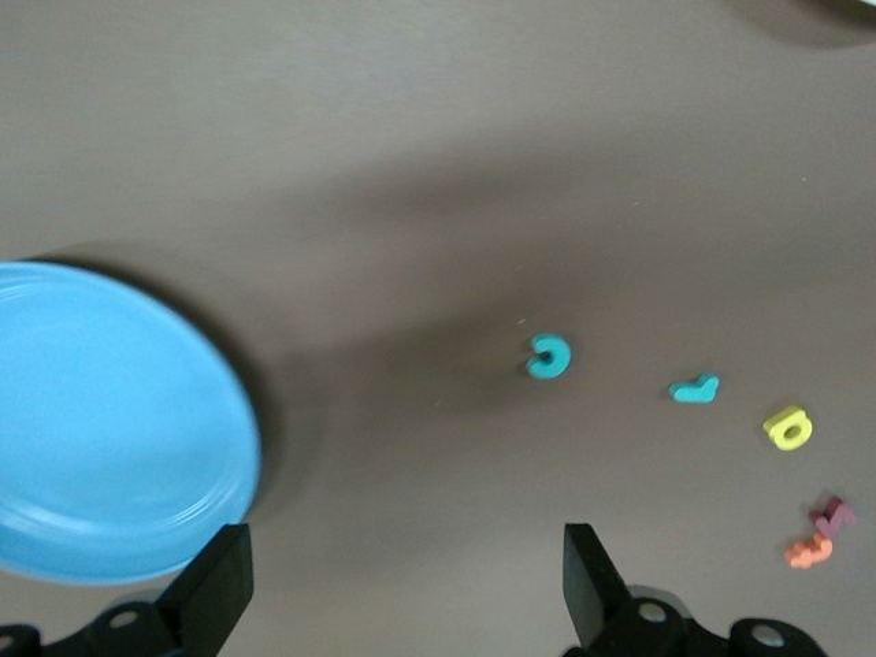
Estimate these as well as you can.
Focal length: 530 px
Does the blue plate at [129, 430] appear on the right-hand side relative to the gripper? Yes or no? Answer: No.
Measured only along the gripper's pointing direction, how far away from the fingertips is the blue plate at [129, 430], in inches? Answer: 5.3 inches.
